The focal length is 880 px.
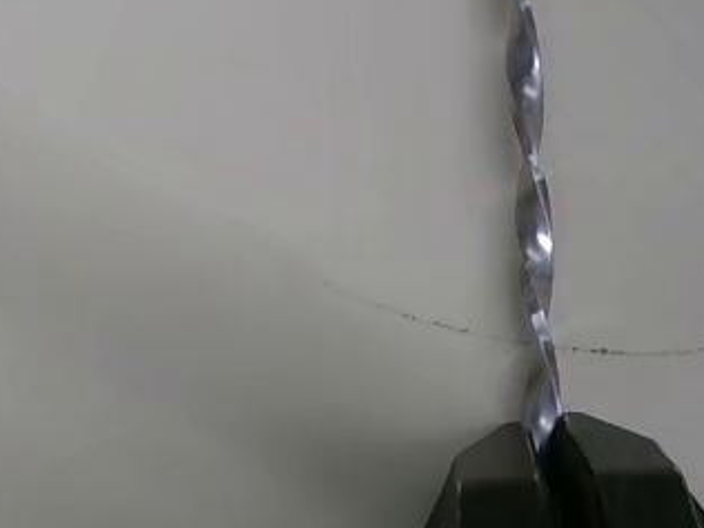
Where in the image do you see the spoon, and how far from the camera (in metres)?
(526, 145), 0.107 metres

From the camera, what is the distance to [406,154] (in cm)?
11.0

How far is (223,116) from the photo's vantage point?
0.116 meters

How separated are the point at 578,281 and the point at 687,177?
19mm

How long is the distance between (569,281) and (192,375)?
0.148ft

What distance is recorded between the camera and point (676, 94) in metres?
0.106

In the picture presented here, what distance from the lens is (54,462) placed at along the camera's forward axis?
0.104 meters

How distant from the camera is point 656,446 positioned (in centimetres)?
8.1

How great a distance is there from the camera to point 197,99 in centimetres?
11.7

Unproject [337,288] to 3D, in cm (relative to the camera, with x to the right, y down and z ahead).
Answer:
(-0.2, 0.3, 10.6)

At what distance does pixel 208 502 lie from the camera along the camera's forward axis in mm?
99

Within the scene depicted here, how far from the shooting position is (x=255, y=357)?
0.105m

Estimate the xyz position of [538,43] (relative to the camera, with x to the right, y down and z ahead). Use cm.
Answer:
(2.3, -2.7, 11.1)
